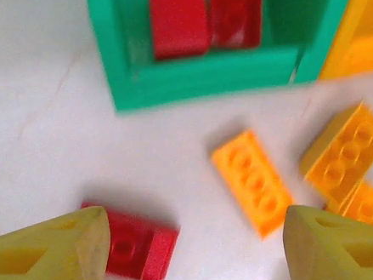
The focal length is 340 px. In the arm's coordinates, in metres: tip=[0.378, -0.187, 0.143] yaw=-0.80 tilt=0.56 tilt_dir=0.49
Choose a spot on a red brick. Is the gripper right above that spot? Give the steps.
Red brick: pixel (132, 244)
Where the gripper would land: (163, 170)
Gap right in the image ≈ -0.020 m
Gap up in the image ≈ -0.039 m
Image right, in the arm's axes = (cos(yaw), sin(yaw)) = (cos(-0.80), sin(-0.80)) = (0.697, -0.717)
Image up, in the arm's axes = (-sin(yaw), cos(yaw)) = (0.717, 0.697)
Move = gap right × image right + gap up × image up = -0.020 × (0.697, -0.717) + (-0.039) × (0.717, 0.697) = (-0.042, -0.013) m
New position = tip + move = (0.378, -0.187) + (-0.042, -0.013) = (0.336, -0.200) m
Length of the move = √((-0.042)² + (-0.013)²) = 0.044 m
Lined up (within 0.02 m)? 0.044 ≥ 0.02, so no
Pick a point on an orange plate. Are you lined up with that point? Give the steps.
Orange plate: pixel (251, 182)
Where the gripper would land: (163, 170)
Gap right in the image ≈ 0.056 m
Gap up in the image ≈ -0.008 m
Image right, in the arm's axes = (cos(yaw), sin(yaw)) = (cos(-0.80), sin(-0.80)) = (0.697, -0.717)
Image up, in the arm's axes = (-sin(yaw), cos(yaw)) = (0.717, 0.697)
Move = gap right × image right + gap up × image up = 0.056 × (0.697, -0.717) + (-0.008) × (0.717, 0.697) = (0.033, -0.046) m
New position = tip + move = (0.378, -0.187) + (0.033, -0.046) = (0.411, -0.233) m
Length of the move = √(0.033² + (-0.046)²) = 0.057 m
Lined up (within 0.02 m)? 0.057 ≥ 0.02, so no
